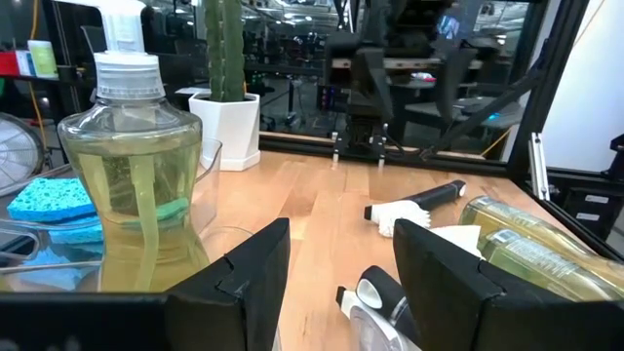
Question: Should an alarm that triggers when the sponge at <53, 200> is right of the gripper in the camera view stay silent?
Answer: yes

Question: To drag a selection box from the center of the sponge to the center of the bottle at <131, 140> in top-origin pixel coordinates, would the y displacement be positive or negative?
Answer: negative

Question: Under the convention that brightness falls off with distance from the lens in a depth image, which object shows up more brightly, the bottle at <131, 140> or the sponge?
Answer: the bottle

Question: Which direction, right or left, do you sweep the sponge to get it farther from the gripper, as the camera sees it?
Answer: left

